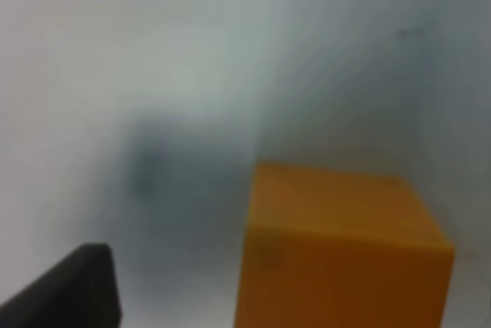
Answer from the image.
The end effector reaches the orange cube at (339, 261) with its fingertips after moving 1 centimeter right, 2 centimeters up and 2 centimeters back.
